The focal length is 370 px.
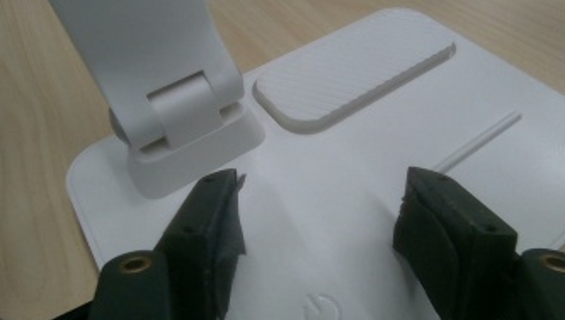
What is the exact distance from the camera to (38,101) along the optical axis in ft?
0.604

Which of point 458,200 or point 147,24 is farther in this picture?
point 147,24

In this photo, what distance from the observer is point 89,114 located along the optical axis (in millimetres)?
175

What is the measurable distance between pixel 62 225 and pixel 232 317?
82 mm

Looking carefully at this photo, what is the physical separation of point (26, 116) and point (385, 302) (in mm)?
181

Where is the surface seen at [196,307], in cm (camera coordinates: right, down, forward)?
(-1.6, 2.7, 6.8)

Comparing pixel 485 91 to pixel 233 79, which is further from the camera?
pixel 485 91

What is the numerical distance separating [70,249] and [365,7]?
0.637 feet

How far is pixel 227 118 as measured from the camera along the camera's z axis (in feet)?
0.398

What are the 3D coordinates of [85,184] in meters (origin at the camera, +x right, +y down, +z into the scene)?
(-0.066, 0.008, 0.124)

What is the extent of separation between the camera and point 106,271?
0.063 metres

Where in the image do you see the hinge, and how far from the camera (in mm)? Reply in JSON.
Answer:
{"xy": [186, 116], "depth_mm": 111}

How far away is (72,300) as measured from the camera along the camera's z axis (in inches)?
4.62

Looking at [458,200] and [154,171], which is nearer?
[458,200]

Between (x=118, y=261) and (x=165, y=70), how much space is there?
0.059 metres

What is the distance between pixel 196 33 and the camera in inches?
4.21

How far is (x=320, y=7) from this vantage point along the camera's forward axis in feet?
0.726

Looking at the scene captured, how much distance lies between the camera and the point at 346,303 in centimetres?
9.5
